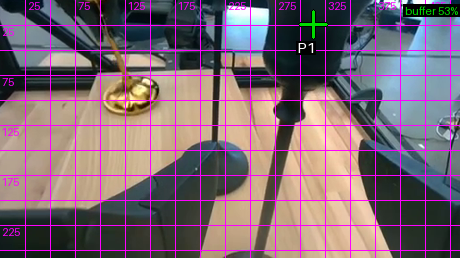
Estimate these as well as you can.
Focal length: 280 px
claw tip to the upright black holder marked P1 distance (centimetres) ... 5.4
